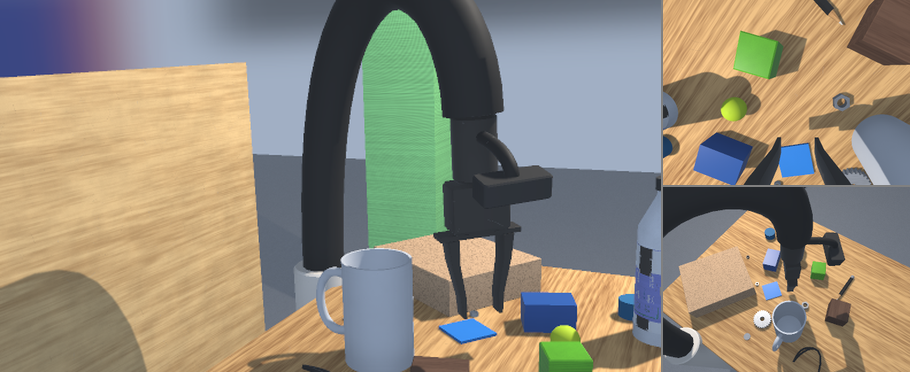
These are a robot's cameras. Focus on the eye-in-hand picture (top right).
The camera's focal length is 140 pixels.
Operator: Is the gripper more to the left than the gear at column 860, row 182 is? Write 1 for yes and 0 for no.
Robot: 1
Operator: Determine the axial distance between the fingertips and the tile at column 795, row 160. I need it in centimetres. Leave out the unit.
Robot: 4.4
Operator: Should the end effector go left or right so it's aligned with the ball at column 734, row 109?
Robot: left
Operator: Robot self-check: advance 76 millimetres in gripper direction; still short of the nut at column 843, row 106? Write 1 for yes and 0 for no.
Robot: 0
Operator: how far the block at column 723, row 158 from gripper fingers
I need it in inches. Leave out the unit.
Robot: 4.0
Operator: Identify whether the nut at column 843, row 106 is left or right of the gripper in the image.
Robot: right
